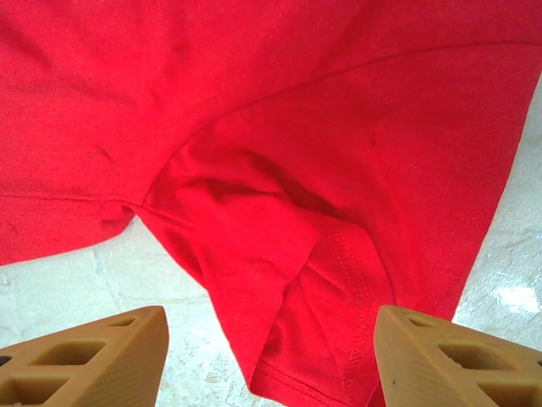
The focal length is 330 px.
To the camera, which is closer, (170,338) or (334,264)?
(334,264)

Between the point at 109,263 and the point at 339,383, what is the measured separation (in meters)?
0.166

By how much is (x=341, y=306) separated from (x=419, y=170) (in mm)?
79

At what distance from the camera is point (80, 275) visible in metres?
0.239

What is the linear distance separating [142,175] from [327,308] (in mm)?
130

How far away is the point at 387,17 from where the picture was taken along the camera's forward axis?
14.4 cm

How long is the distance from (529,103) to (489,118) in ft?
0.049

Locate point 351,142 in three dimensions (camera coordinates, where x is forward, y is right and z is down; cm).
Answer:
(16.1, 4.0, -2.8)

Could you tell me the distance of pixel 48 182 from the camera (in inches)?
9.08

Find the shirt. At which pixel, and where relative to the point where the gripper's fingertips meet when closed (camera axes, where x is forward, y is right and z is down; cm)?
(254,102), offset (7.2, -0.8, -8.3)

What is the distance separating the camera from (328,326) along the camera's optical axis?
18.0cm

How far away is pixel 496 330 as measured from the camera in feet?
0.508

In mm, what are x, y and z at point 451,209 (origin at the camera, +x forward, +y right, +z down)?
(152, 84, 3)

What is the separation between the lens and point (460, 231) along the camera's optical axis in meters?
0.152

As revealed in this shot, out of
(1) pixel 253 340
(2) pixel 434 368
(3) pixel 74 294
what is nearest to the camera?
(2) pixel 434 368

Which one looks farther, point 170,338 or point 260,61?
point 170,338

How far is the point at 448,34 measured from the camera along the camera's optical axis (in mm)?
140

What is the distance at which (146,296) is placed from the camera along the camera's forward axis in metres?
0.221
